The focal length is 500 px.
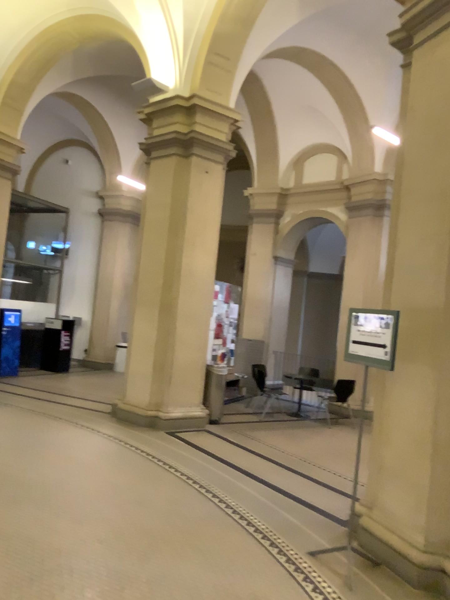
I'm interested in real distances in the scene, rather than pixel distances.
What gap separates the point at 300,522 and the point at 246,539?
59cm

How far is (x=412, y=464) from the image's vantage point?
3.50 metres

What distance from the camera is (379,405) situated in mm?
4074

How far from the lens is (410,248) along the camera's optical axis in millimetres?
3799

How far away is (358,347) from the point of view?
3.48 metres

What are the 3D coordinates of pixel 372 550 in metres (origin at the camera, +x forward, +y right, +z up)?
(3.60, 1.06, -1.83)

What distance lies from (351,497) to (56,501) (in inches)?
104

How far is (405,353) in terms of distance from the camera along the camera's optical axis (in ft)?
12.3

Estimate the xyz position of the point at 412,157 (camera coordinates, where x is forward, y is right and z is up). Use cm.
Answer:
(382, 143, 108)

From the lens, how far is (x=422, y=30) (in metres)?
3.85

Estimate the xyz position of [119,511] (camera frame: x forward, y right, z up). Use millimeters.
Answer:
(3963, -848, -1695)

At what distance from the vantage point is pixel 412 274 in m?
3.76

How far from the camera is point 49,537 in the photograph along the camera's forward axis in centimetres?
342

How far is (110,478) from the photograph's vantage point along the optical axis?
15.3 feet

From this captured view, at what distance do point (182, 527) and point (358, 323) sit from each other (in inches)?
80.2
